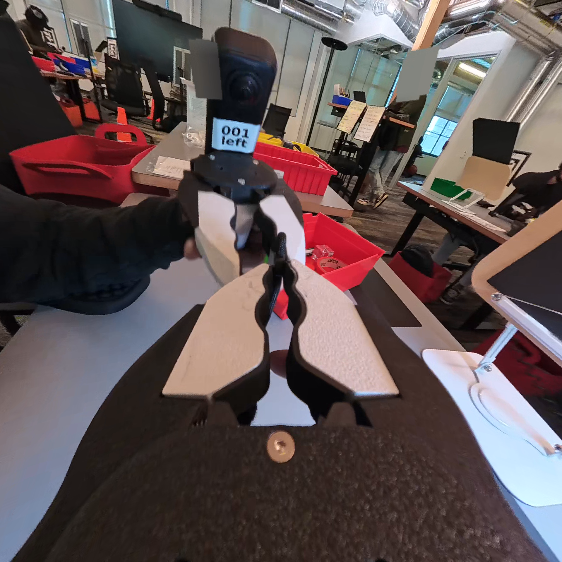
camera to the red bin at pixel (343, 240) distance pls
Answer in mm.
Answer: Approx. 606mm
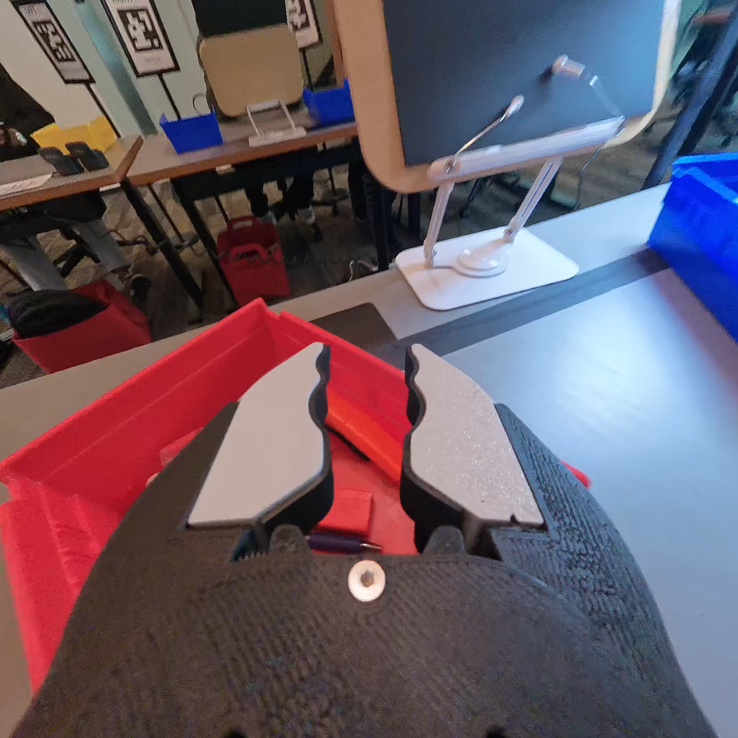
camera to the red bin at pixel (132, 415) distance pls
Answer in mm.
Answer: Approx. 243mm
